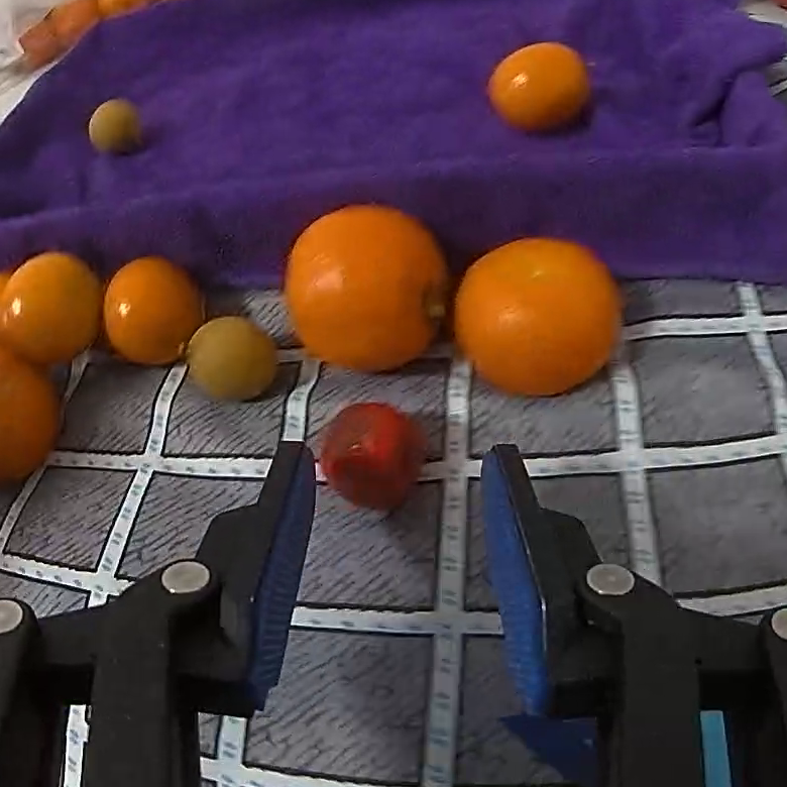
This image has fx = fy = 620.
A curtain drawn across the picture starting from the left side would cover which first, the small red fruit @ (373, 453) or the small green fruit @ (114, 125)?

the small green fruit

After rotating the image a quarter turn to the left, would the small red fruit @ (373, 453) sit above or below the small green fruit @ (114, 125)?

above

